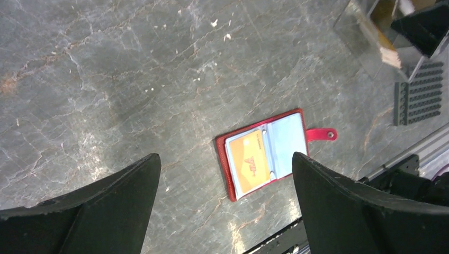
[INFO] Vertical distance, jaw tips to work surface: 16.3 centimeters
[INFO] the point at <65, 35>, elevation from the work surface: 0.0 centimeters
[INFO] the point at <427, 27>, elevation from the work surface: 12.6 centimeters
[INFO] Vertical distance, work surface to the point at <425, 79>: 2.0 centimeters
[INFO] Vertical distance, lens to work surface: 29.5 centimeters
